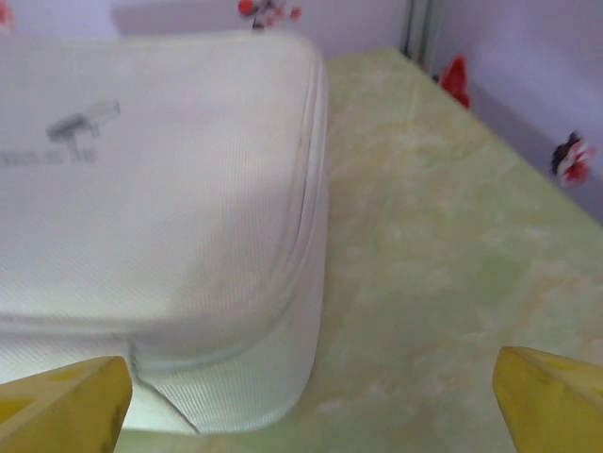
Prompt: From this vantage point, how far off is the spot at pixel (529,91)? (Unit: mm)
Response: 336 mm.

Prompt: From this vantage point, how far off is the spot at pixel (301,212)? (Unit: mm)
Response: 138 mm.

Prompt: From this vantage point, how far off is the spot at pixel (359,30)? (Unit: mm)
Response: 441 mm.

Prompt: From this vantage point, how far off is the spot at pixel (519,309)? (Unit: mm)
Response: 205 mm.

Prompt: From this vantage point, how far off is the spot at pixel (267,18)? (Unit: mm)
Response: 406 mm.

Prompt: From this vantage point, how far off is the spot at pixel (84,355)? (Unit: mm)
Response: 112 mm.

